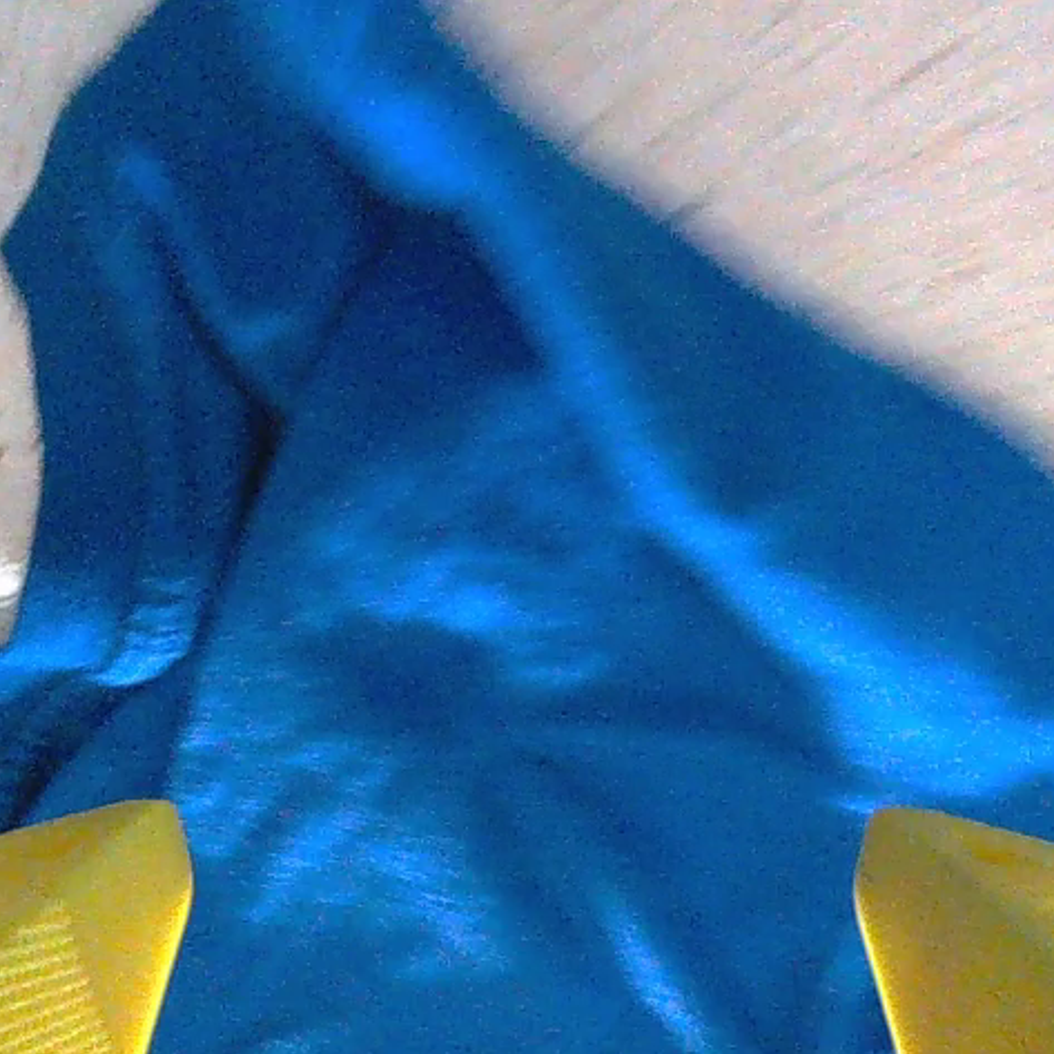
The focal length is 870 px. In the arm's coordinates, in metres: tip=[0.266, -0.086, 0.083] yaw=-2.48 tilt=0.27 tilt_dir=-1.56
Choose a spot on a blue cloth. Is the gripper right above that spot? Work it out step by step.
Blue cloth: pixel (524, 598)
Spot straight below the gripper: (458, 615)
Gap right in the picture ≈ 0.013 m
Gap up in the picture ≈ 0.002 m
Picture right, in the arm's axes = (cos(yaw), sin(yaw)) = (cos(-2.48), sin(-2.48)) = (-0.789, -0.614)
Picture up, in the arm's axes = (-sin(yaw), cos(yaw)) = (0.614, -0.789)
Move = gap right × picture right + gap up × picture up = 0.013 × (-0.789, -0.614) + 0.002 × (0.614, -0.789) = (-0.009, -0.010) m
Goal = tip + move = (0.266, -0.086) + (-0.009, -0.010) = (0.257, -0.096) m
Length of the move = √((-0.009)² + (-0.010)²) = 0.013 m
Lined up (within 0.02 m)? 0.013 < 0.02, so yes
